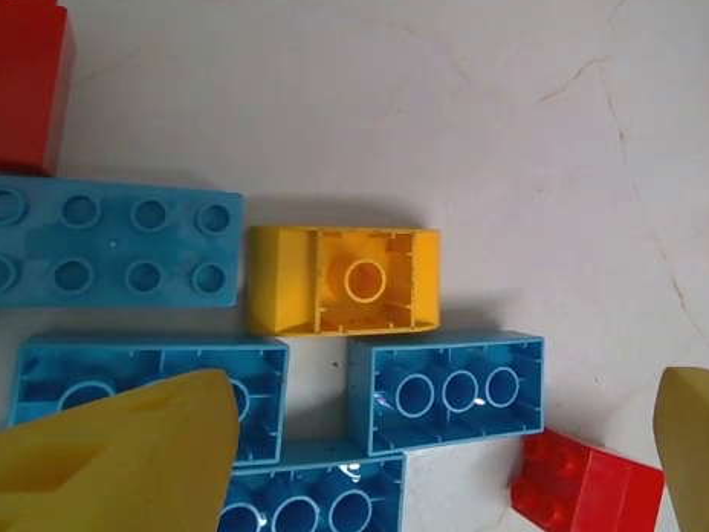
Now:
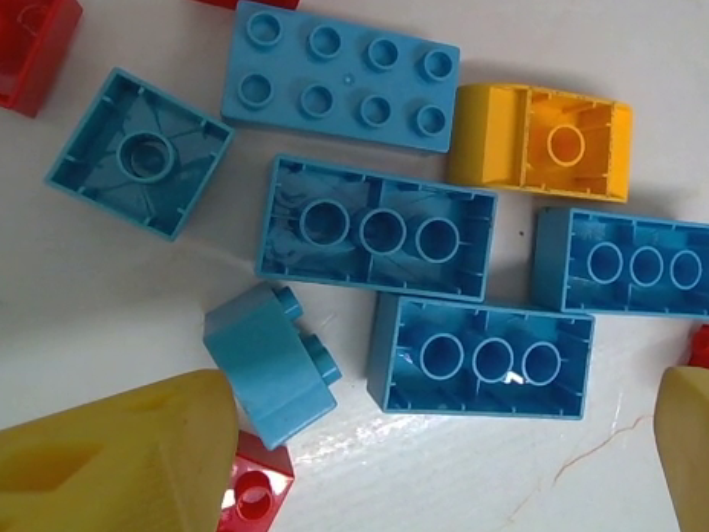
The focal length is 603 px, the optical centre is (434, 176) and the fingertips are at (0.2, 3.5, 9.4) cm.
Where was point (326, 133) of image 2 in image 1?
[86, 307]
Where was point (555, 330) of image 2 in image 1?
[363, 476]
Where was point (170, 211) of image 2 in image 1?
out of view
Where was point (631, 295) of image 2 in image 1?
[448, 420]
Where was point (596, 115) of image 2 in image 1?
[397, 245]
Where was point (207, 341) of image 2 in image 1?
out of view
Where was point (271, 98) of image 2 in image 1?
[13, 280]
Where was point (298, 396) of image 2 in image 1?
out of view
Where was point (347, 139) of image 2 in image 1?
[112, 310]
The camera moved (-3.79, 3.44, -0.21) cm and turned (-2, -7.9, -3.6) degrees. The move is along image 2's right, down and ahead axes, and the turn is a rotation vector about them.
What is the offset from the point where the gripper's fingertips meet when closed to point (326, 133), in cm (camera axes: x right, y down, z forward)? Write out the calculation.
Match in image 1: (86, 307)
Lens distortion: small
With the camera's turn undone = (86, 307) rotated by (2, 7.9, 3.6) degrees = (185, 259)
Disparity in x = 185 - 326 = -141 px
Pixels from centre = 185 - 434 = -249 px
Depth = (focal length * move right - pixels from centre * move ahead) / disparity = (603 * (-3.79) - (-249) * (-0.21)) / (-141) = (-2285.37 - 52.29) / (-141) = -2337.66 / (-141) = 16.6 cm
Right of the camera = (x - centre x) * depth / focal length = (326 - 434) * 16.6 / 603 = -3.0 cm
Down from the camera = (y - centre y) * depth / focal length = (133 - 176) * 16.6 / 603 = -1.2 cm
Offset = (right, down, depth) - fingertips = (-3.0, -1.2, 16.6) - (0.2, 3.5, 9.4) = (-3.2, -4.7, 7.2) cm
Would closing now pinch that exact spot? no
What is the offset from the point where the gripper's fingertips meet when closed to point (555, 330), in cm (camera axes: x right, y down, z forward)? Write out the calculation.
Match in image 1: (363, 476)
Lens distortion: small
With the camera's turn undone = (363, 476) rotated by (2, 7.9, 3.6) degrees = (429, 445)
Disparity in x = 429 - 555 = -126 px
Pixels from centre = 429 - 434 = -5 px
Depth = (focal length * move right - pixels from centre * move ahead) / disparity = (603 * (-3.79) - (-5) * (-0.21)) / (-126) = (-2285.37 - 1.05) / (-126) = -2286.42 / (-126) = 18.1 cm
Right of the camera = (x - centre x) * depth / focal length = (555 - 434) * 18.1 / 603 = 3.6 cm
Down from the camera = (y - centre y) * depth / focal length = (330 - 176) * 18.1 / 603 = 4.6 cm
Offset = (right, down, depth) - fingertips = (3.6, 4.6, 18.1) - (0.2, 3.5, 9.4) = (3.4, 1.1, 8.7) cm
Would closing now pinch that exact spot? no
